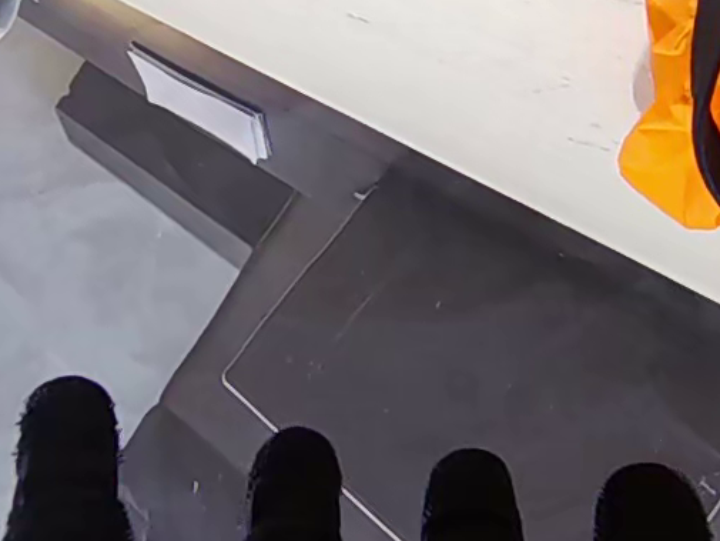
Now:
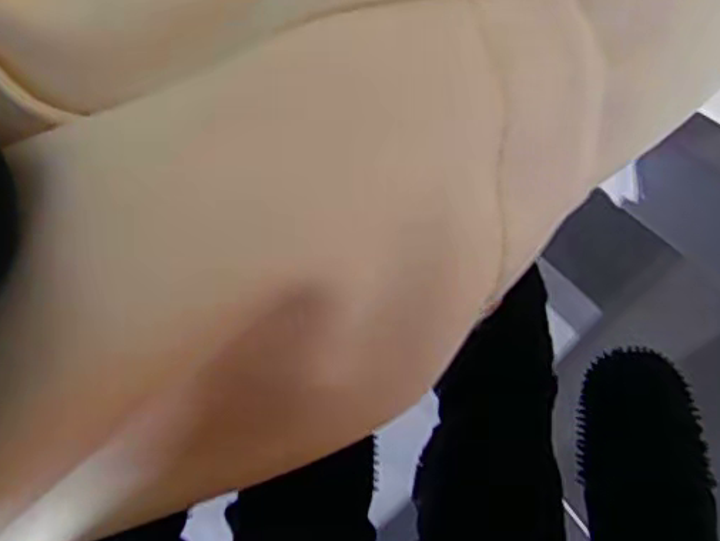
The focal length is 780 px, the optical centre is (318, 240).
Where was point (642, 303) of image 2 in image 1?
[280, 235]
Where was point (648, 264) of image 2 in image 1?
[282, 208]
